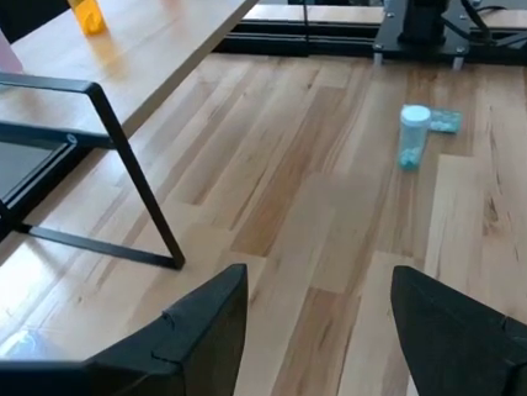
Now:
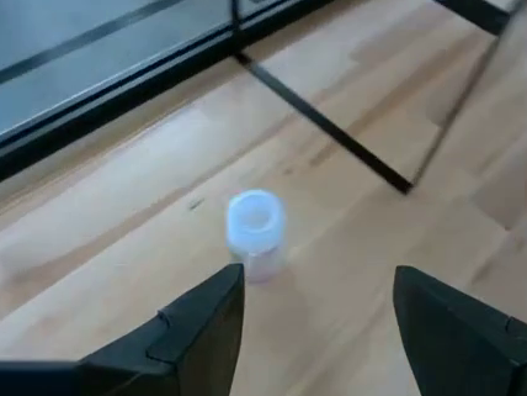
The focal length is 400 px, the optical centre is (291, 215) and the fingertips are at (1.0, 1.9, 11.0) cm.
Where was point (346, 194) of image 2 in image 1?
[133, 292]
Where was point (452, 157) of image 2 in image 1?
[211, 223]
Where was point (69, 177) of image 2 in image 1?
out of view
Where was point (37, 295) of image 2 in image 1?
out of view
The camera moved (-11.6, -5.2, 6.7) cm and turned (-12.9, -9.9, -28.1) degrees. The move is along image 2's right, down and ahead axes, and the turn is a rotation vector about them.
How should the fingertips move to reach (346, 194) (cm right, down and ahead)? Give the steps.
In image 1: (133, 292)
Lens distortion: small
Without the rotation = (133, 292) rotated by (12.9, 9.9, 28.1) degrees = (211, 140)
Parallax in x = 211 - 346 = -135 px
Pixels from centre = 211 - 291 = -80 px
Depth = (focal length × move right - pixels from centre × move ahead) / parallax = (400 × (-11.6) - (-80) × 6.7) / (-135) = (-4640 - (-536)) / (-135) = -4104 / (-135) = 30.4 cm
Right of the camera = (x - centre x) × depth / focal length = (346 - 291) × 30.4 / 400 = 4.2 cm
Down from the camera = (y - centre y) × depth / focal length = (194 - 215) × 30.4 / 400 = -1.6 cm
Offset = (right, down, depth) - fingertips = (4.2, -1.6, 30.4) - (1.0, 1.9, 11.0) = (3.2, -3.5, 19.4) cm
Between the fingers? no
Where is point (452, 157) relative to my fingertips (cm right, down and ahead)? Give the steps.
In image 1: (211, 223)
Lens distortion: small
Without the rotation = (211, 223) rotated by (12.9, 9.9, 28.1) degrees = (305, 113)
Parallax in x = 305 - 452 = -147 px
Pixels from centre = 305 - 291 = 14 px
Depth = (focal length × move right - pixels from centre × move ahead) / parallax = (400 × (-11.6) - 14 × 6.7) / (-147) = (-4640 - 93.8) / (-147) = -4733.8 / (-147) = 32.2 cm
Right of the camera = (x - centre x) × depth / focal length = (452 - 291) × 32.2 / 400 = 13.0 cm
Down from the camera = (y - centre y) × depth / focal length = (157 - 215) × 32.2 / 400 = -4.7 cm
Offset = (right, down, depth) - fingertips = (13.0, -4.7, 32.2) - (1.0, 1.9, 11.0) = (12.0, -6.6, 21.2) cm
Between the fingers? no
